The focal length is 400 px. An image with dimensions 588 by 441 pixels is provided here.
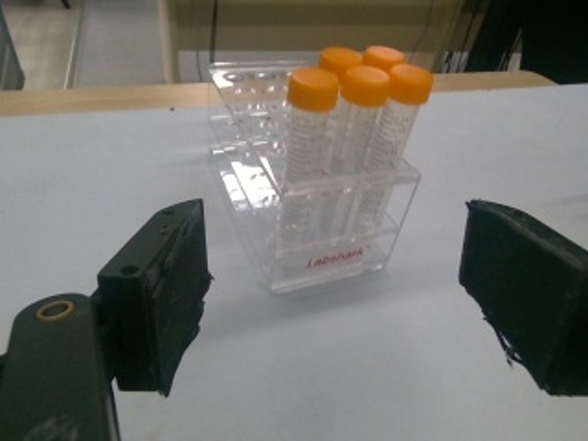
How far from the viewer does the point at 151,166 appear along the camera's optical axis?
1.012 ft

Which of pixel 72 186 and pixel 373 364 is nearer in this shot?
pixel 373 364

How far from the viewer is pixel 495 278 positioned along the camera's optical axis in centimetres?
9.1

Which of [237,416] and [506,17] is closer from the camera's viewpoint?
[237,416]

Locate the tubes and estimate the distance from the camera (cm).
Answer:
(355,138), 18.9 cm

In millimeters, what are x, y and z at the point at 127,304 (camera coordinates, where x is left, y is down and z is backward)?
(28, 14, -67)

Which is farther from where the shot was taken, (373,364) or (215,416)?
(373,364)

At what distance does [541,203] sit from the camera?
0.33 m

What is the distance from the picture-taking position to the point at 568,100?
521 mm

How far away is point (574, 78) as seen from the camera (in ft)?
3.96

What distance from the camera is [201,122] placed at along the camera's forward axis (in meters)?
0.37

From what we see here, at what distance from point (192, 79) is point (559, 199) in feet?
4.73

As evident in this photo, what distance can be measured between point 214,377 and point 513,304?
0.14 m

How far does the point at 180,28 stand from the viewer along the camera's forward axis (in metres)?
1.40

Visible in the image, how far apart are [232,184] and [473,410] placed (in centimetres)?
20.9

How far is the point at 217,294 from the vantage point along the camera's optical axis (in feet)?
0.73

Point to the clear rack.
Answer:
(309, 195)

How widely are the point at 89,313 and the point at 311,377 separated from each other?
149 millimetres

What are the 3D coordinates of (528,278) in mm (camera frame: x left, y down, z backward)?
(-47, 12, -80)
